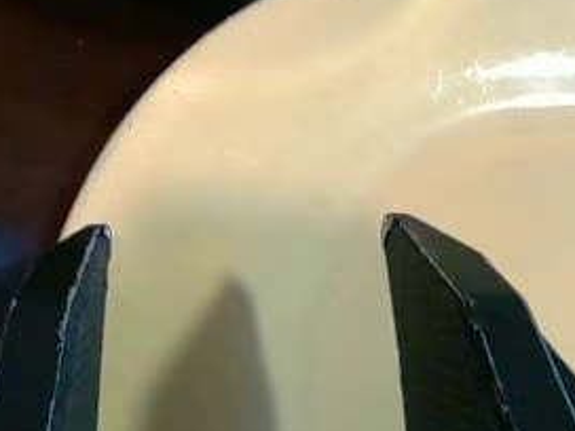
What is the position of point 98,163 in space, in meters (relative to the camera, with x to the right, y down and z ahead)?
(-0.025, -0.007, 0.112)

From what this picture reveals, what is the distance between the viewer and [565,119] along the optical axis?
182 mm

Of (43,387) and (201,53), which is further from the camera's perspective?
(201,53)

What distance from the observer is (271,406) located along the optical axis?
0.12 metres

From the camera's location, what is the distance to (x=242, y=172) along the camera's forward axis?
130 millimetres

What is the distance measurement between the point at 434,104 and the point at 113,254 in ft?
0.27

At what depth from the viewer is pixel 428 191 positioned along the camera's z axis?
0.16 metres

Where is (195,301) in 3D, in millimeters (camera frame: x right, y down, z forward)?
(-12, 11, 115)

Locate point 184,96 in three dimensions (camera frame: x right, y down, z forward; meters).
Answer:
(-0.015, -0.018, 0.127)

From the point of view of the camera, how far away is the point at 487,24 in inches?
7.00

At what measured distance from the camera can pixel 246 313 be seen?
0.12m

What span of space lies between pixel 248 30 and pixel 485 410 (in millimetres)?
77

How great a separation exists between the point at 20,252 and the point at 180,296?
25 mm

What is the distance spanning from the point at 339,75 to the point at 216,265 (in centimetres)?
4.9

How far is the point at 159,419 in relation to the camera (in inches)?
4.11

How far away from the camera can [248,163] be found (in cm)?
13.1

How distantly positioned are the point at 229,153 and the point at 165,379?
38 millimetres

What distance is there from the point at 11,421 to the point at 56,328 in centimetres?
1.1

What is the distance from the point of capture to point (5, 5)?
14.4 cm
